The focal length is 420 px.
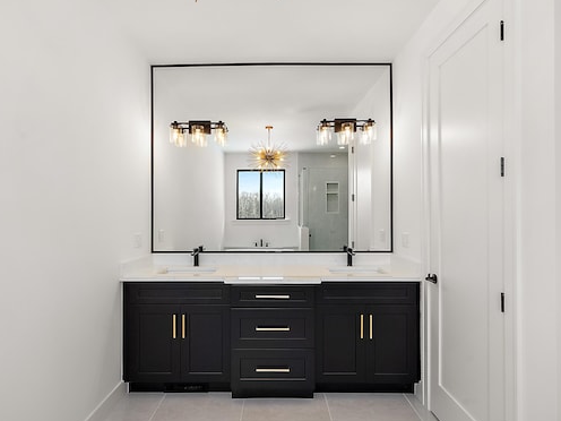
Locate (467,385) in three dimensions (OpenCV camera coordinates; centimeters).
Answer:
(101, 94, 228)

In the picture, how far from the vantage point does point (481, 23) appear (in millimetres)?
2132

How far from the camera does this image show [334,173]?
3641 millimetres

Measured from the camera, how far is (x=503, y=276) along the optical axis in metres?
1.92

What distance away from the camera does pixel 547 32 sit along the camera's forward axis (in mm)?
1621

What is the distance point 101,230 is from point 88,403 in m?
1.02

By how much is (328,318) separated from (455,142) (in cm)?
147

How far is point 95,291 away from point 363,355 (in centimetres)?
187

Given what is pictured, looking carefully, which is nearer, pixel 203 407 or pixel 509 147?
pixel 509 147

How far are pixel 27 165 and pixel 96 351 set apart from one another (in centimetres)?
128

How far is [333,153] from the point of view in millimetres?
3637

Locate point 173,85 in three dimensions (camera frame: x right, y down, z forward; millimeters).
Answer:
(-922, -1075, 3635)

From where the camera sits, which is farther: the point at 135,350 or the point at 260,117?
the point at 260,117

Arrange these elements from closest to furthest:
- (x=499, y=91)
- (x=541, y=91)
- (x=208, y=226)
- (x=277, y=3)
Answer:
(x=541, y=91) < (x=499, y=91) < (x=277, y=3) < (x=208, y=226)

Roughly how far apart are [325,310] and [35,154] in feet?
6.83

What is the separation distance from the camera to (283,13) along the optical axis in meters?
2.76

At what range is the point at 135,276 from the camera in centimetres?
302

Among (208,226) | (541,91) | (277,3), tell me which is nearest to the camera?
(541,91)

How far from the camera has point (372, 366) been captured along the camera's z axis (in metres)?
3.03

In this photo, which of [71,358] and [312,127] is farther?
[312,127]

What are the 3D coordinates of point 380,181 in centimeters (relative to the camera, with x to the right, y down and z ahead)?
(85, -25, 362)

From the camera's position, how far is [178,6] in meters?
2.66

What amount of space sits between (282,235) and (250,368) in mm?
1146
